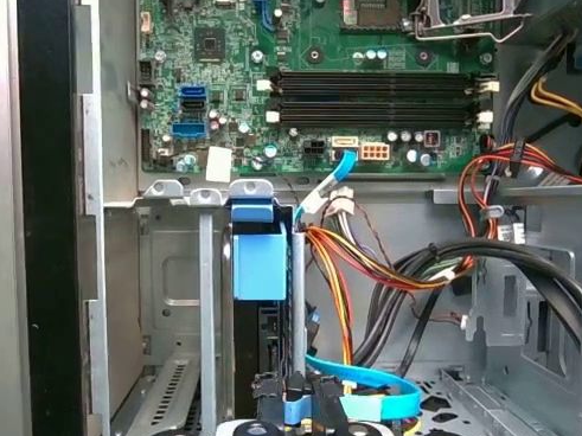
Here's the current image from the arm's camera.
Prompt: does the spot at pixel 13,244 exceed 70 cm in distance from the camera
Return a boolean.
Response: false

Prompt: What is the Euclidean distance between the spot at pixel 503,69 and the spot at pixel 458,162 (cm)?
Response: It comes to 7.8 cm.

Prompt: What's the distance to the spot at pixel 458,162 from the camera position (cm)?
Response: 34.0 cm or so.

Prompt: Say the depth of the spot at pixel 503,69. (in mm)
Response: Its depth is about 350 mm.

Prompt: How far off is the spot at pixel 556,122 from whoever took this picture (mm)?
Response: 352 mm or so.

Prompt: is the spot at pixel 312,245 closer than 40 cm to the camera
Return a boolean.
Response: true

